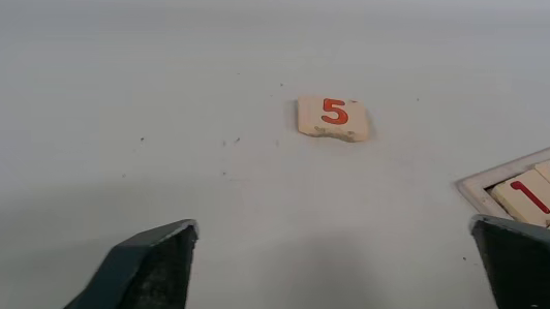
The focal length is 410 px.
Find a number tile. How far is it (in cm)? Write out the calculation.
Pixel: (324, 117)
Edges: (298, 114), (368, 122)
Span in the image = √((368 - 298)² + (122 - 114)²) = 70 px
Actual span ≈ 3.6 cm
Distance from the camera = focal length · actual span / span in the image = 410 · 3.6 / 70 = 21.1 cm
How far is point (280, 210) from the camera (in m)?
0.164
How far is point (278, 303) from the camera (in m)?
0.136
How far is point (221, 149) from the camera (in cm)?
18.1
